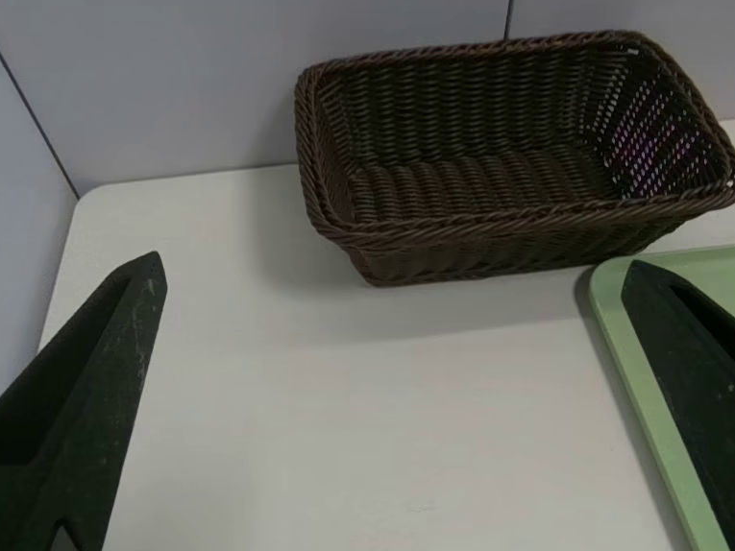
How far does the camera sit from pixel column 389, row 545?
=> about 37.0 cm
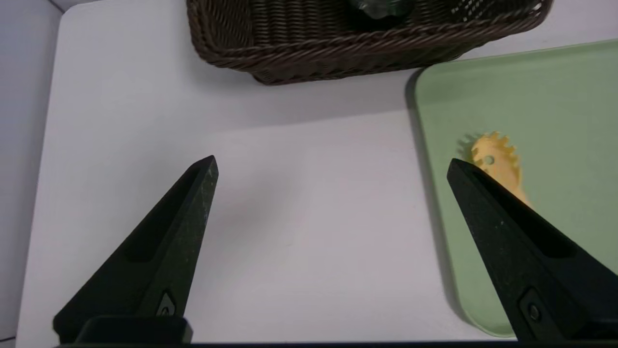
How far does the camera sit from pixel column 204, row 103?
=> about 35.6 cm
